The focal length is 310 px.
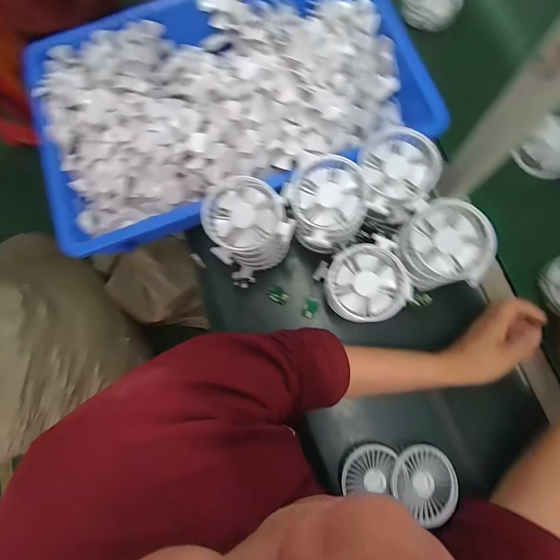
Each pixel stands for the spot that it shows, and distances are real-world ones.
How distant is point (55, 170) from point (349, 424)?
56.6 cm

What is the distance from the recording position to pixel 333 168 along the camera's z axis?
387 millimetres

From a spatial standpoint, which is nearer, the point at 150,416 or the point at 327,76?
the point at 150,416

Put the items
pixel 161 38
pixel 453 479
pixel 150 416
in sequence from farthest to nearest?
pixel 161 38 > pixel 453 479 > pixel 150 416

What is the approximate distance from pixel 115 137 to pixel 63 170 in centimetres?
9.2

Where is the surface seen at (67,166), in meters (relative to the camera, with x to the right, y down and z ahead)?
(-0.309, -0.166, 0.454)

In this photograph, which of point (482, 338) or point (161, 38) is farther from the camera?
point (161, 38)

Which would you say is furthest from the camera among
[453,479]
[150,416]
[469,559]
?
[453,479]

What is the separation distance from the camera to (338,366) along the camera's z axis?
0.38m

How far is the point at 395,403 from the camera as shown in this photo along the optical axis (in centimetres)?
45.4

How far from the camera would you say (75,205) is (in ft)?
1.51

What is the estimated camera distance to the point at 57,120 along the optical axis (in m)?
0.46

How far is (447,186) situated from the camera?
0.45 meters

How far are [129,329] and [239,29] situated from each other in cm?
88.1

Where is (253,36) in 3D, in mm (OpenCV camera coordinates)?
(-45, -411, 525)

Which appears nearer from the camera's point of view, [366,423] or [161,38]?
[366,423]

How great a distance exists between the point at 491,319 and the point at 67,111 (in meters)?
0.67

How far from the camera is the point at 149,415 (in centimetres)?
16.3

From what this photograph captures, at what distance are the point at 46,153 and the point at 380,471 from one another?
2.153 feet

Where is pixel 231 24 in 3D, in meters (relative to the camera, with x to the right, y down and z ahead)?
(-0.080, -0.425, 0.518)

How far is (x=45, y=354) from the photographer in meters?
0.80

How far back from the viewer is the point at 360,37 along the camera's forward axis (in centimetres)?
47.9

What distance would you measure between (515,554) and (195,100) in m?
0.68
